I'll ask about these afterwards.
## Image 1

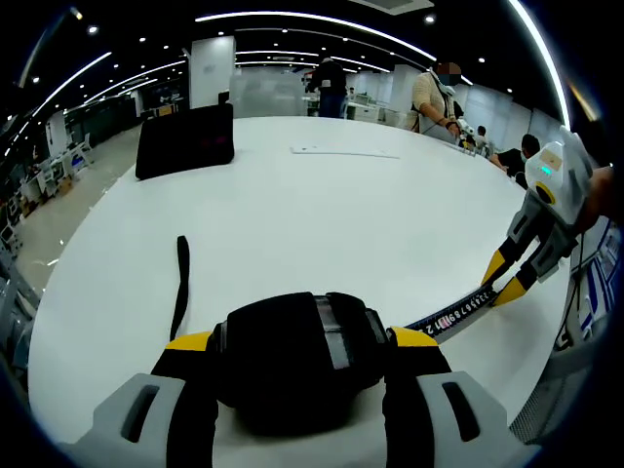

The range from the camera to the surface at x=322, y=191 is 32.6 centimetres.
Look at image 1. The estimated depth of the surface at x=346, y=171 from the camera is 40.4 centimetres.
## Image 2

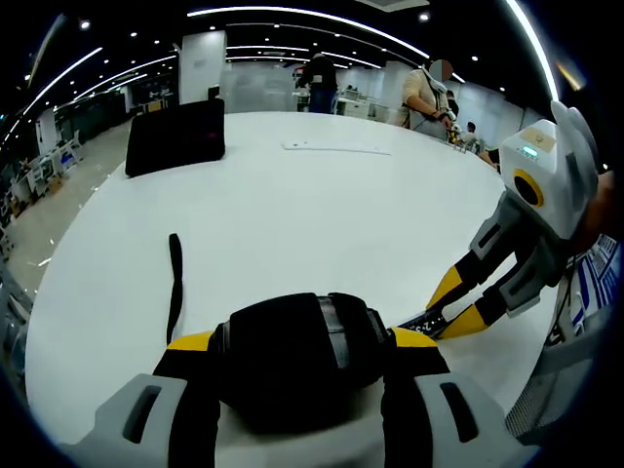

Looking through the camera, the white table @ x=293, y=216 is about 26.5 centimetres away.
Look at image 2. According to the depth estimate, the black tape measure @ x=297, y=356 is 6.8 centimetres from the camera.
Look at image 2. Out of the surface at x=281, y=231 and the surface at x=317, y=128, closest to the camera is the surface at x=281, y=231.
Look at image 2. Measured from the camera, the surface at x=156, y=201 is 26.0 centimetres away.
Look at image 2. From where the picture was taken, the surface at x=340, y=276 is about 20.3 centimetres away.
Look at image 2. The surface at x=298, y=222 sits 25.7 centimetres from the camera.
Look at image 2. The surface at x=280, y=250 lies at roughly 22.0 centimetres from the camera.
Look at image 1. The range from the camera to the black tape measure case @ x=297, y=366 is 6.2 centimetres.
